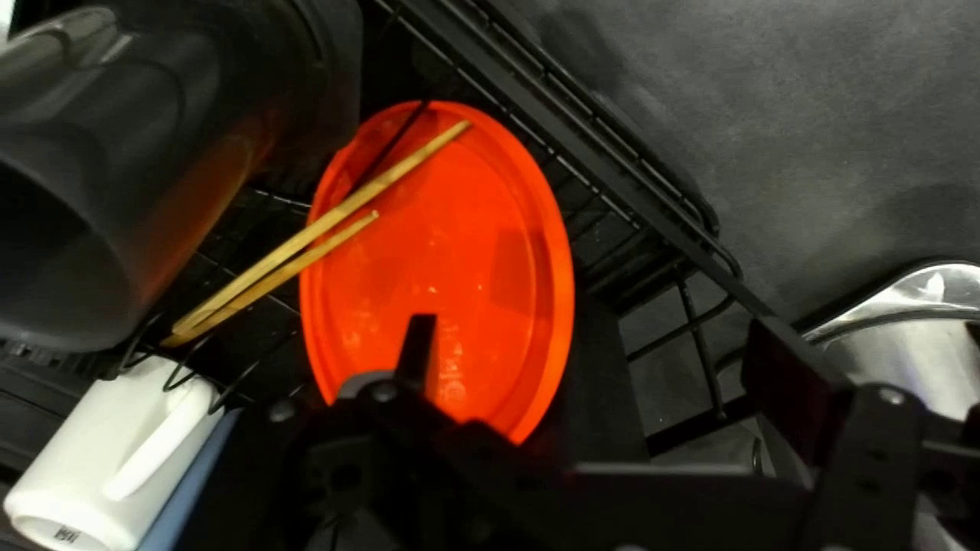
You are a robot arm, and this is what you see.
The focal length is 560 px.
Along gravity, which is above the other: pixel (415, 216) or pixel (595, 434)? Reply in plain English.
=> Of pixel (415, 216) and pixel (595, 434), pixel (595, 434) is higher.
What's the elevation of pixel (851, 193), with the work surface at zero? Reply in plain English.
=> Measured up from the work surface, pixel (851, 193) is at 0 cm.
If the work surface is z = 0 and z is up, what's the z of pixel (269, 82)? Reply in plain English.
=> Measured up from the work surface, pixel (269, 82) is at 8 cm.
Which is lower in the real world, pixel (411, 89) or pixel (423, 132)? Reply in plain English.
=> Of pixel (411, 89) and pixel (423, 132), pixel (411, 89) is lower.
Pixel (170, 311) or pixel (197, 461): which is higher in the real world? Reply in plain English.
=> The one that's higher is pixel (197, 461).
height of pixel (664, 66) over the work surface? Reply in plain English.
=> Pixel (664, 66) is 0 cm above the work surface.
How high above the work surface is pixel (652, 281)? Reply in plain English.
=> Relative to the work surface, the height of pixel (652, 281) is 5 cm.
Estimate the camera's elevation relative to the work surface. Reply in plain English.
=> The camera is 26 cm above the work surface.
